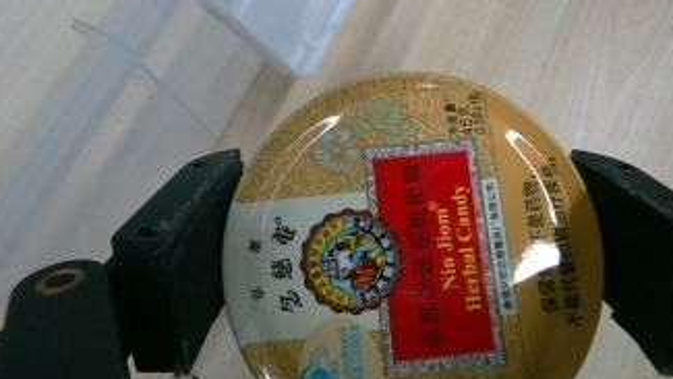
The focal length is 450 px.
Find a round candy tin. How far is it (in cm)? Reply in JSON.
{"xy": [415, 251], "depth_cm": 7.7}
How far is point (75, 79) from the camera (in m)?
0.22
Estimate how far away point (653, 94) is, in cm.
22.4
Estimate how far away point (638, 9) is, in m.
0.24
